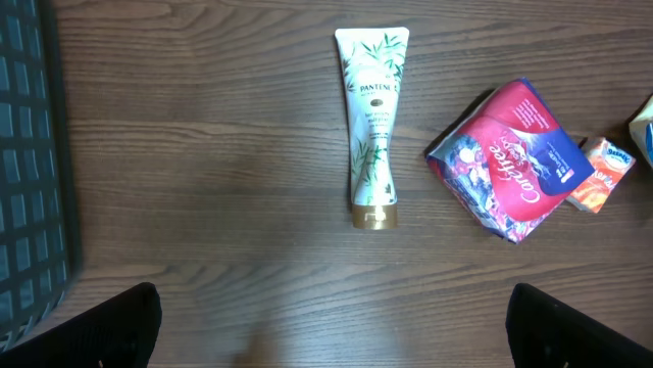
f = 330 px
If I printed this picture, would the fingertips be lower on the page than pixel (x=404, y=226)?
yes
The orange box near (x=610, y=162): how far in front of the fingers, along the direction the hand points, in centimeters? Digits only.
26.9
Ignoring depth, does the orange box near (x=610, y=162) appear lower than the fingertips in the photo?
no
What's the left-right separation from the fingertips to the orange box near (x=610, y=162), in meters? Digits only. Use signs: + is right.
+0.315
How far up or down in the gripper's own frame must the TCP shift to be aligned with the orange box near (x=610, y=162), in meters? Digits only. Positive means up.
-0.065
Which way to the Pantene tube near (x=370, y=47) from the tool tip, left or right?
right
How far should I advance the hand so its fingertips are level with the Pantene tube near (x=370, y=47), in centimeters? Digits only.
29.9
